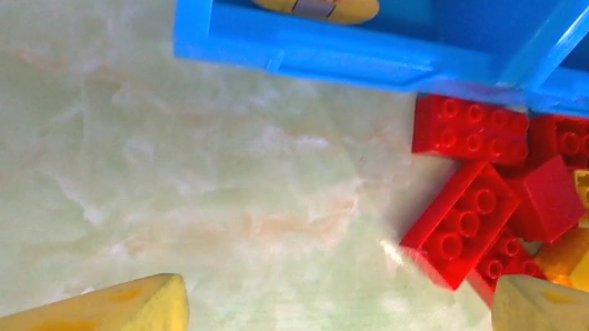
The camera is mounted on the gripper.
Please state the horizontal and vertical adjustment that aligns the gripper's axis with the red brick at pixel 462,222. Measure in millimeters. Right by 65 mm, down by 82 mm.
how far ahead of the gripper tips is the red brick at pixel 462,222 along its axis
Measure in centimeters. 11.2 cm.
